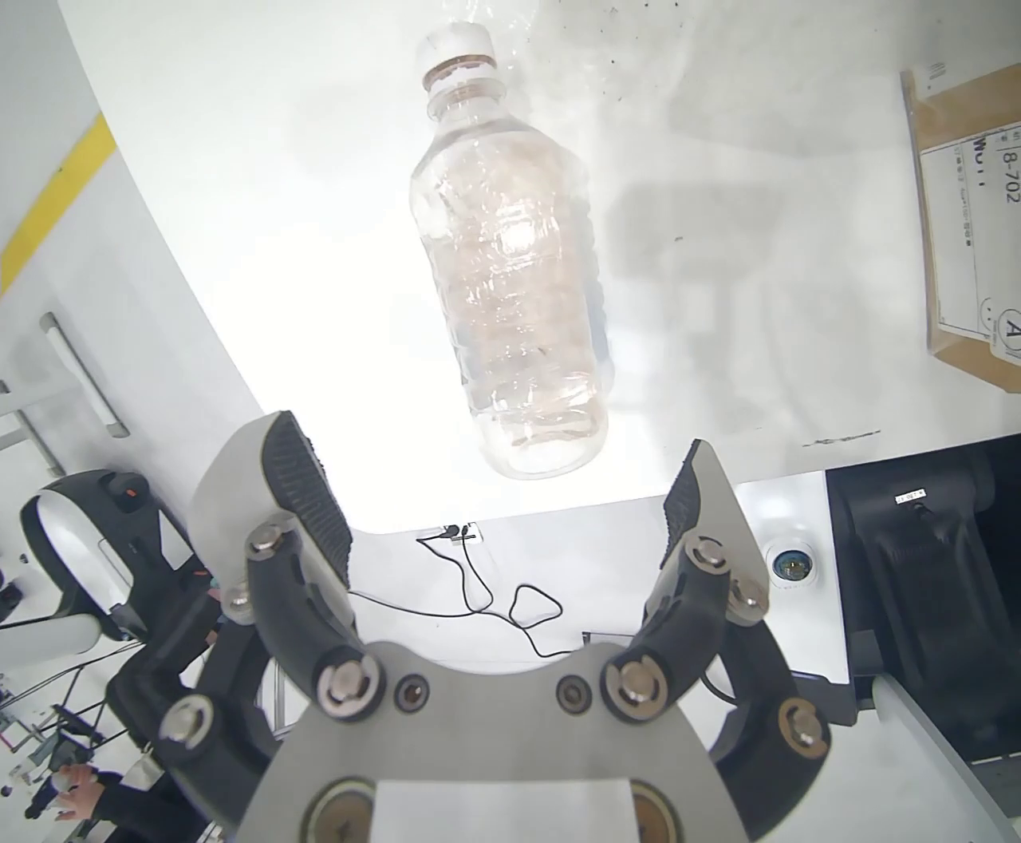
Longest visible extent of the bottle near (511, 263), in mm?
183 mm

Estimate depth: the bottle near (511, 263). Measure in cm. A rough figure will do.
15 cm

